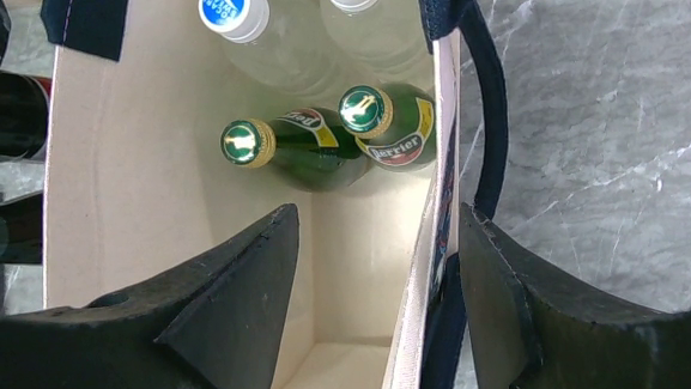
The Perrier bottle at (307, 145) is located 171 mm from the end effector's fingertips.
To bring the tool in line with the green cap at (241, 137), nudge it left.
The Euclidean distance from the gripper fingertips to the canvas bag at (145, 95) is 165 mm.
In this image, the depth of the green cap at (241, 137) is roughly 259 mm.
